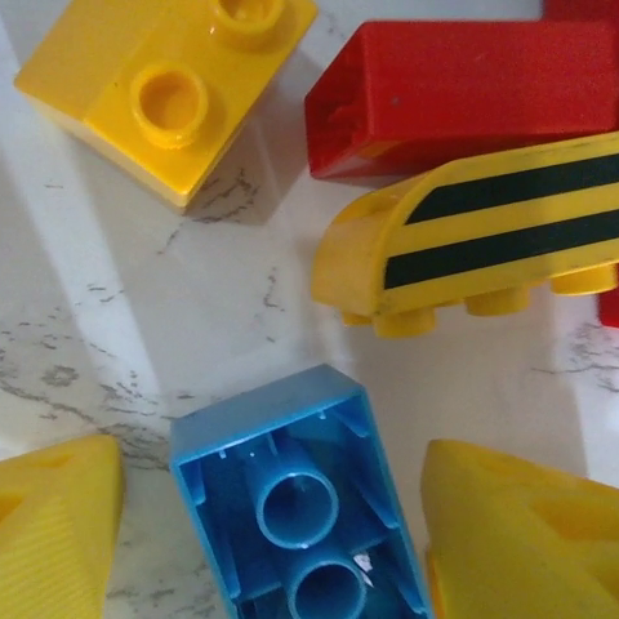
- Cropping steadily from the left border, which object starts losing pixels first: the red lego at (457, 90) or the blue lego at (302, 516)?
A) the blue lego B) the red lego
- A)
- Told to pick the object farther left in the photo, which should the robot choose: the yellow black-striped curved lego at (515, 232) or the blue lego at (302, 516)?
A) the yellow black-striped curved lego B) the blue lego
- B)
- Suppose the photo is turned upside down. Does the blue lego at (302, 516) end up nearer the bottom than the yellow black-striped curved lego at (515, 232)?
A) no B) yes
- A)
